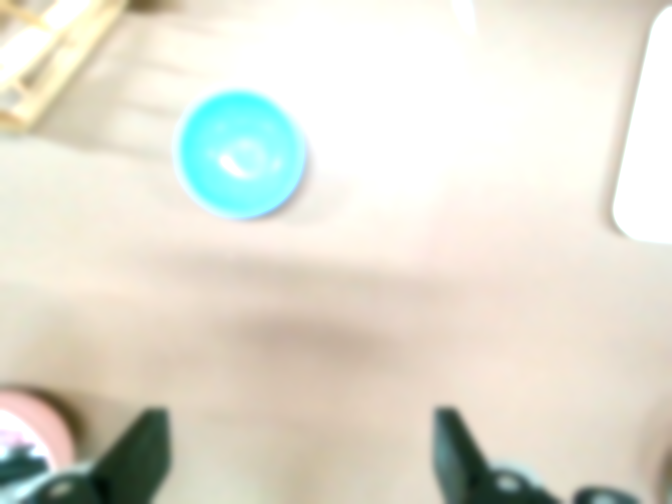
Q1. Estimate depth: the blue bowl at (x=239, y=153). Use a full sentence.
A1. The camera sees the blue bowl at (x=239, y=153) at a depth of 20.6 in.

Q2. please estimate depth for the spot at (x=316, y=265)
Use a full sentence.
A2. The camera sees the spot at (x=316, y=265) at a depth of 21.9 in.

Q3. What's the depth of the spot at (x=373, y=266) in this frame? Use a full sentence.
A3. The range from the camera to the spot at (x=373, y=266) is 21.9 in.

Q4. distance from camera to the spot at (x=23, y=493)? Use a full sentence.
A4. The range from the camera to the spot at (x=23, y=493) is 22.5 in.

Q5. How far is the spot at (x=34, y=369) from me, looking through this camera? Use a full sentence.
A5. In this image, the depth of the spot at (x=34, y=369) is roughly 22.7 in.

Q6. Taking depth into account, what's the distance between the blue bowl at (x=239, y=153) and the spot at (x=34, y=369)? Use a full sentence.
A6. The real-world distance between the blue bowl at (x=239, y=153) and the spot at (x=34, y=369) is approximately 15.5 in.

